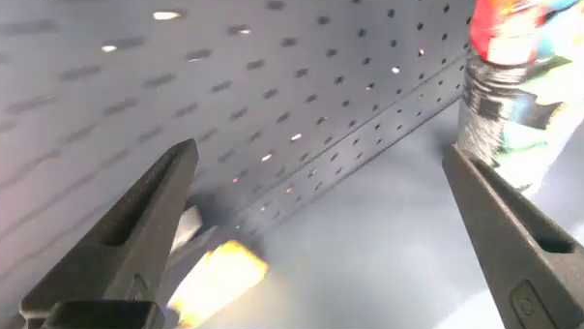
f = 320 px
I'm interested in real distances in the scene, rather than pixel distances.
The estimated distance from the spot at x=411, y=261 to the spot at x=394, y=194 is 6.4 cm.
The estimated distance from the spot at x=124, y=85 to the can at pixel x=504, y=100 is 20.7 cm.
The estimated distance from the spot at x=480, y=36 to the spot at x=375, y=108 is 11.4 cm.
The estimated distance from the spot at x=294, y=177 to the spot at x=291, y=281 is 9.3 cm.
